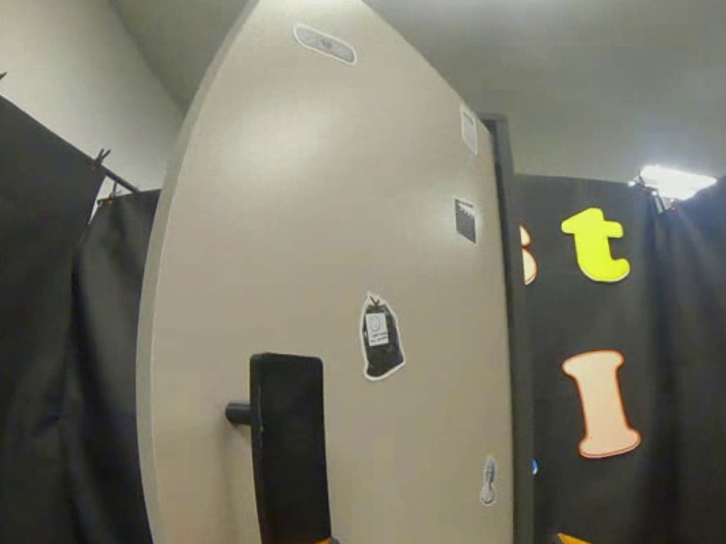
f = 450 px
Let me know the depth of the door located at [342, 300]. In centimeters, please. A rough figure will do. I'd estimate 22 centimeters.
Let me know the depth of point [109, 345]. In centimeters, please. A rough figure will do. I'd estimate 94 centimeters.
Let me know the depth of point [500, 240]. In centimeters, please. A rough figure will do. I'd estimate 44 centimeters.
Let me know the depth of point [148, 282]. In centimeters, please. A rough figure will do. I'd estimate 14 centimeters.
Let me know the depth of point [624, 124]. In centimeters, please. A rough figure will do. I'd estimate 205 centimeters.
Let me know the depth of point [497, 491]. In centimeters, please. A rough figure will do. I'd estimate 32 centimeters.
